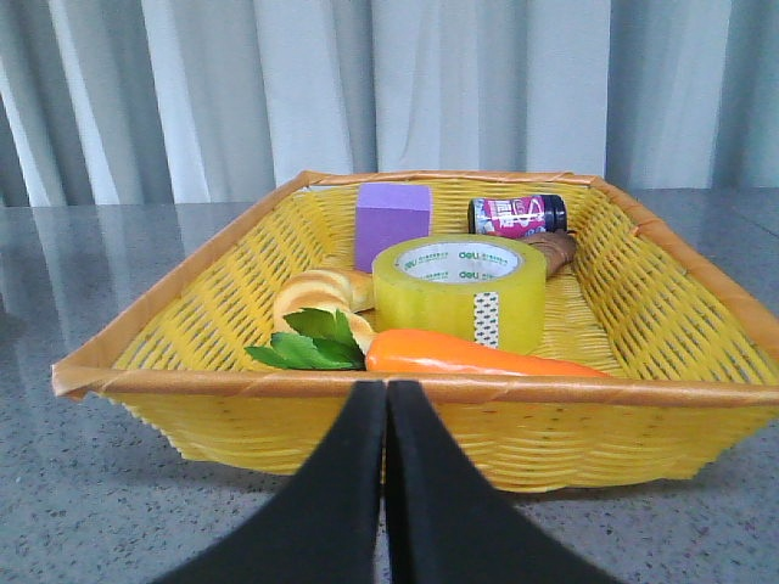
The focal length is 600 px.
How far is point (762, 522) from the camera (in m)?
0.26
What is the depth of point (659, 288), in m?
0.35
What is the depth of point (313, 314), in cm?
33.6
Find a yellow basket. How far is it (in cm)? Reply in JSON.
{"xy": [642, 310], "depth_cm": 35.7}
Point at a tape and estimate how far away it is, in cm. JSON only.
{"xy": [466, 286], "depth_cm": 34.0}
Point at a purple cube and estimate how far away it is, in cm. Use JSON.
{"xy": [393, 212], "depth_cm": 46.7}
